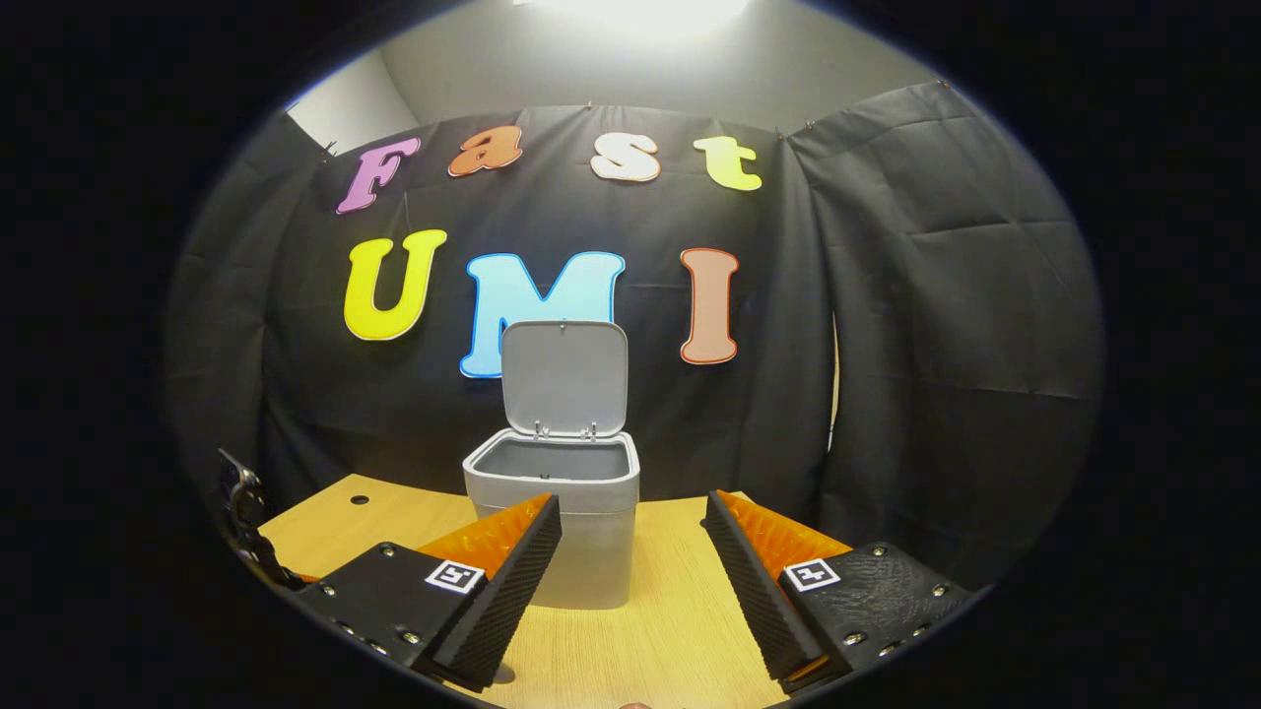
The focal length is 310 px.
(1) What's the distance from my viewpoint to the lid? A rough figure will do. Tell me briefly.
Solution: The lid is at a depth of 18 inches.
(2) Set the gripper width for the lid: how wide is it? A rough figure will do. Tell me briefly.
Solution: Measured across, the lid comes to 8 inches.
